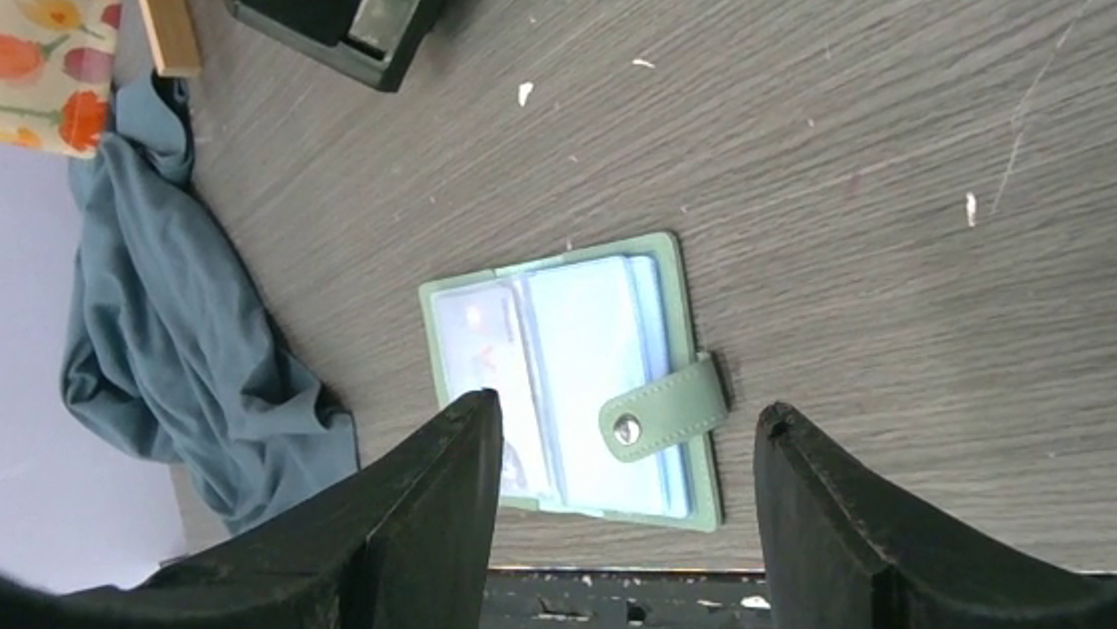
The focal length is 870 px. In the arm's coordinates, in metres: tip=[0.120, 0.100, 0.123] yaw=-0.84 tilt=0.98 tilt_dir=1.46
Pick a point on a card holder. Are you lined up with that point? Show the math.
Card holder: at (561, 331)
Spot straight below the gripper: (943, 320)
Gap right in the picture ≈ -0.150 m
Gap up in the picture ≈ -0.025 m
Picture right, in the arm's axes = (cos(yaw), sin(yaw)) = (cos(-0.84), sin(-0.84)) = (0.667, -0.745)
Picture up, in the arm's axes = (-sin(yaw), cos(yaw)) = (0.745, 0.667)
Move = gap right × picture right + gap up × picture up = -0.150 × (0.667, -0.745) + (-0.025) × (0.745, 0.667) = (-0.119, 0.095) m
Goal = tip + move = (0.120, 0.100) + (-0.119, 0.095) = (0.001, 0.195) m
Distance to move = √((-0.119)² + 0.095²) = 0.152 m
Lined up (within 0.02 m)? 0.152 ≥ 0.02, so no
